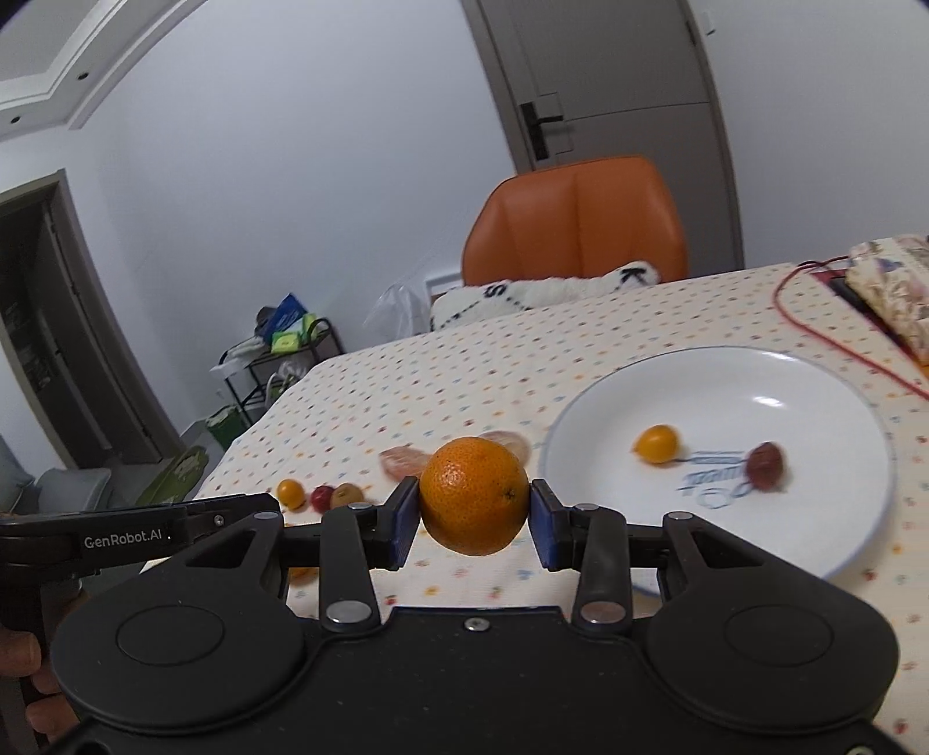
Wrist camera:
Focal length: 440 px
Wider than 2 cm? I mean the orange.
yes
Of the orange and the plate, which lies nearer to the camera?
orange
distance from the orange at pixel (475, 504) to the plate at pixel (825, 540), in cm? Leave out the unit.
18.0
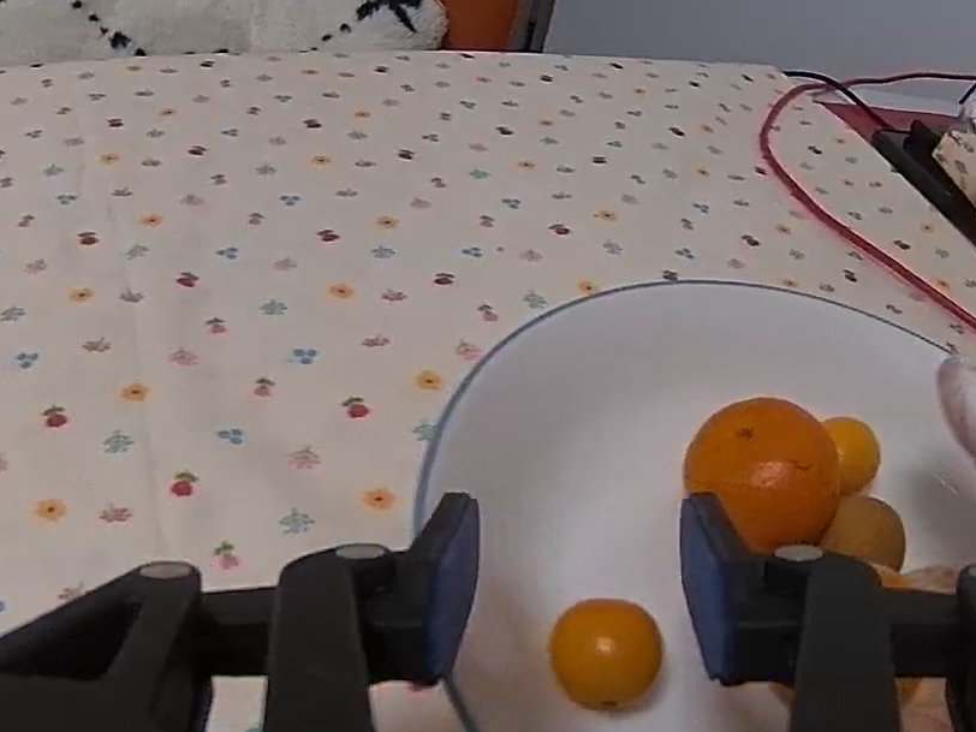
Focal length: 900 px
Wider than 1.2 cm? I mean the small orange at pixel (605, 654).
yes
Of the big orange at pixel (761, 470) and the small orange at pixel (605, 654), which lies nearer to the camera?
small orange
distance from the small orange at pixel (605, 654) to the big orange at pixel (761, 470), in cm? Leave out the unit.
6.4
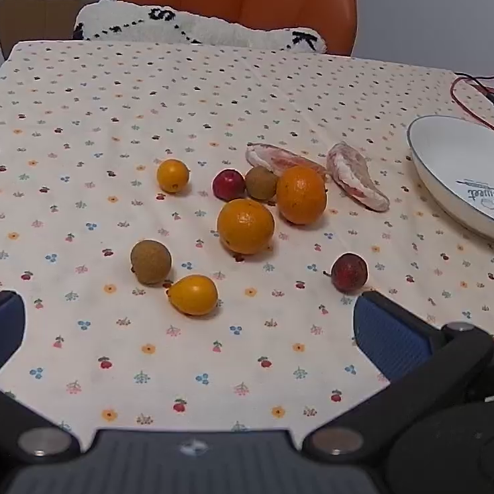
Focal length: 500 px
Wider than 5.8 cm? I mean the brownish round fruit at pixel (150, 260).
no
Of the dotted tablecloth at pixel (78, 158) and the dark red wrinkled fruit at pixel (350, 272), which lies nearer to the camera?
dark red wrinkled fruit
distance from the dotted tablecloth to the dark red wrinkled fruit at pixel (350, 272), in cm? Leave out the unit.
23.4
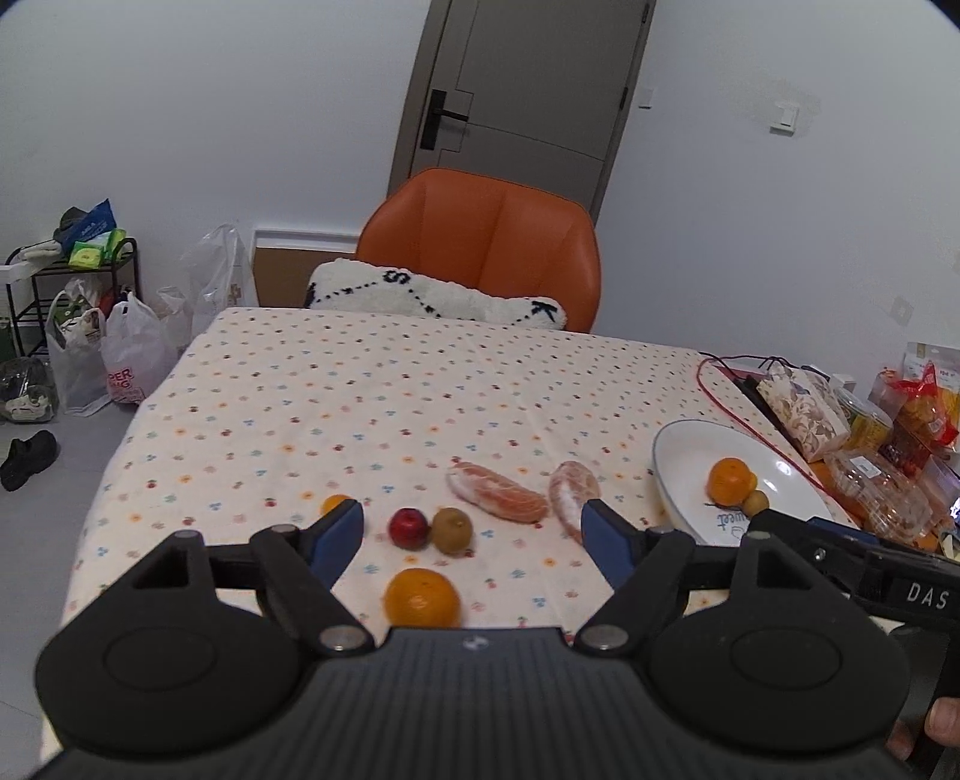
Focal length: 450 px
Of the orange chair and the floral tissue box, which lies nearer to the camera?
floral tissue box
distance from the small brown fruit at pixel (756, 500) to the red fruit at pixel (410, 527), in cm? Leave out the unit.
29.7
